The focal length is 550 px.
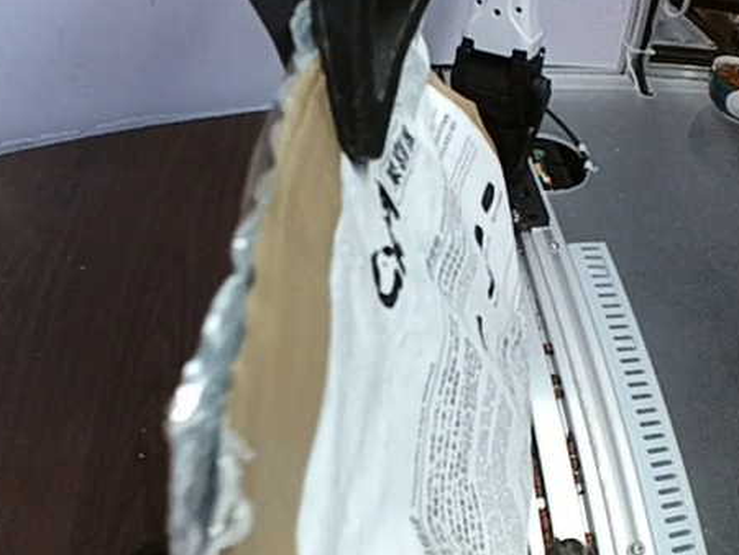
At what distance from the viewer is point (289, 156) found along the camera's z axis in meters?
0.10

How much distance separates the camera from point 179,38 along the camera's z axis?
0.64m

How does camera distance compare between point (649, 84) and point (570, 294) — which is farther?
point (649, 84)

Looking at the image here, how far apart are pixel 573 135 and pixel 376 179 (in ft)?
1.75

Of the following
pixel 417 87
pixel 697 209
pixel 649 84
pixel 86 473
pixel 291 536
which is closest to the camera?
pixel 291 536

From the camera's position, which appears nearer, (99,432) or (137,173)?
(99,432)

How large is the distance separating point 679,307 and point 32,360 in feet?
1.93

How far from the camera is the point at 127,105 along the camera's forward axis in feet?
2.32

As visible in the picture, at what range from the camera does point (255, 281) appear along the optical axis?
8.1 cm

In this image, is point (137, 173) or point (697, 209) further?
point (137, 173)

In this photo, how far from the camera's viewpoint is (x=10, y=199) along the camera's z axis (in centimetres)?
60.3

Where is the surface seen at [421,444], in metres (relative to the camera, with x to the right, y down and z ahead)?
(0.013, 0.043, 0.137)

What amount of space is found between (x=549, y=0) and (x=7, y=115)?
791 millimetres

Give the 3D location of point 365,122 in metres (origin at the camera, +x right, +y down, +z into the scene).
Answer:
(-0.001, -0.037, 0.129)

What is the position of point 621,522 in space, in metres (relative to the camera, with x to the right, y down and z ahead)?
(0.174, 0.168, 0.328)

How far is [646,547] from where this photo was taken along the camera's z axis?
31.4 cm

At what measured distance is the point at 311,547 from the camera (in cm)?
8.0

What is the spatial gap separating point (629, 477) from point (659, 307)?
16.2cm

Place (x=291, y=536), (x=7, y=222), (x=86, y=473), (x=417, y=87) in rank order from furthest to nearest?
1. (x=7, y=222)
2. (x=86, y=473)
3. (x=417, y=87)
4. (x=291, y=536)

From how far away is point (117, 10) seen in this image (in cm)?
60.4

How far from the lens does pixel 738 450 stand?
0.35 meters

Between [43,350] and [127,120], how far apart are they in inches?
14.91

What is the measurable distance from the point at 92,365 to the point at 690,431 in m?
0.49
